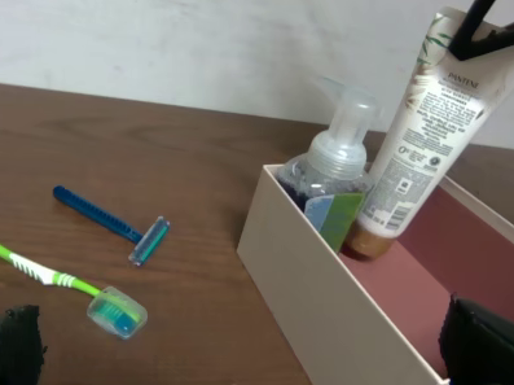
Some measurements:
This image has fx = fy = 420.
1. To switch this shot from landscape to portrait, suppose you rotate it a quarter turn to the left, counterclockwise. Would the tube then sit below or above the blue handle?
above
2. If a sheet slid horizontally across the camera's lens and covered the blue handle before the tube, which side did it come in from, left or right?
left
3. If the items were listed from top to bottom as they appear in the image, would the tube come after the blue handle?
no
